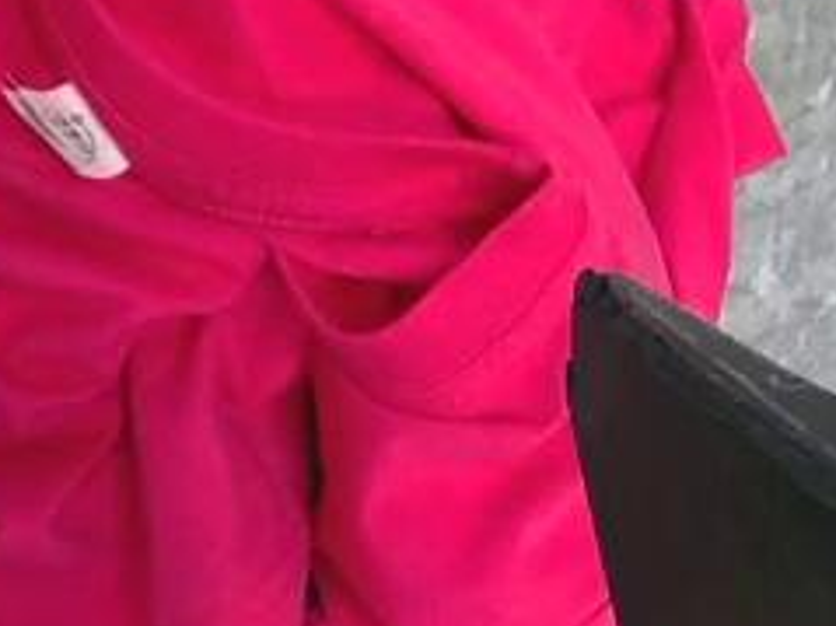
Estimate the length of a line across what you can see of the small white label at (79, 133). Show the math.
Actual size ~ 2.5 cm
Opposite edges: (38, 93), (120, 174)
Size in pixels = sqrt((120 - 38)**2 + (174 - 93)**2) = 115 px
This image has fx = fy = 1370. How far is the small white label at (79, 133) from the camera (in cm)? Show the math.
Depth = focal length * actual size / size in pixels = 1370 * 2.5 / 115 = 29.8 cm
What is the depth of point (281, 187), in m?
0.302
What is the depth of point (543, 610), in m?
0.312
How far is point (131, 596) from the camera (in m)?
0.314
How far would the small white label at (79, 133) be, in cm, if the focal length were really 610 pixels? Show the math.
Depth = focal length * actual size / size in pixels = 610 * 2.5 / 115 = 13.3 cm
